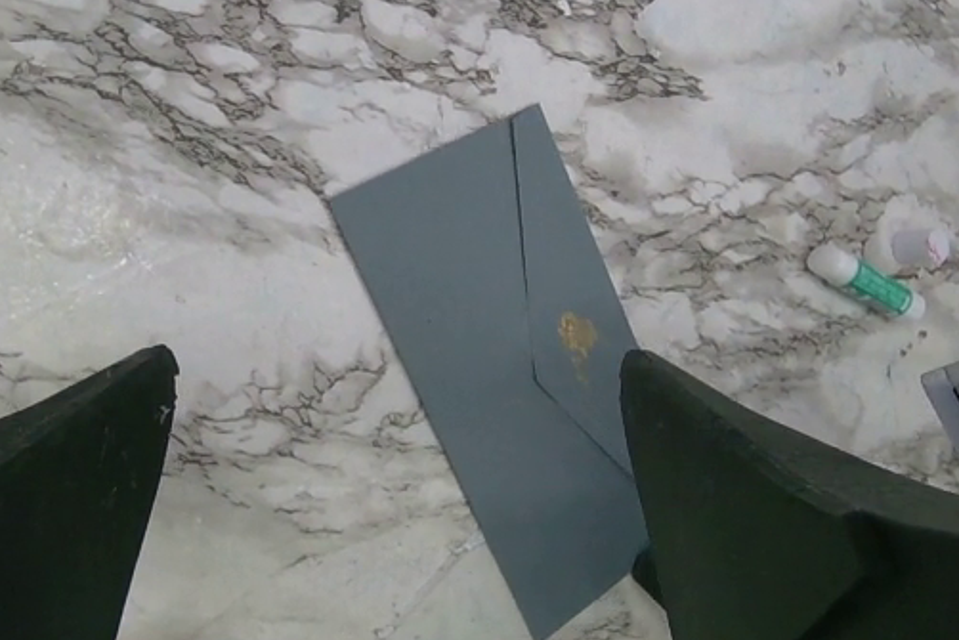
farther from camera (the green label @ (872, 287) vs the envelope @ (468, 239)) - the green label
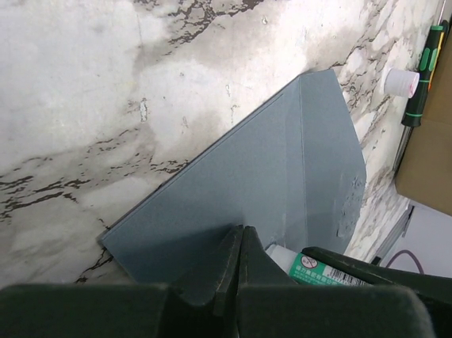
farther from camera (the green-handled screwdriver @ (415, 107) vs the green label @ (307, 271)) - the green-handled screwdriver
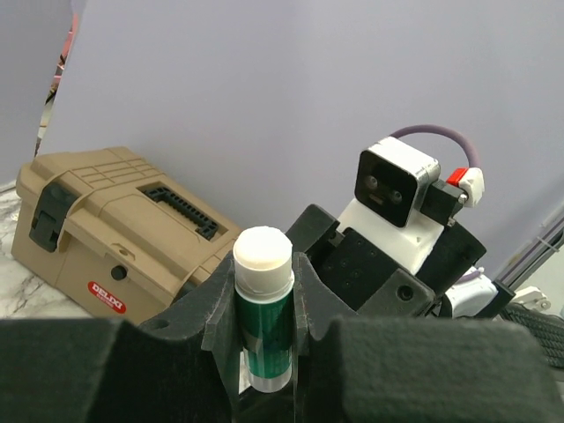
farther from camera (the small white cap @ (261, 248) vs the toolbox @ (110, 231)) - the toolbox
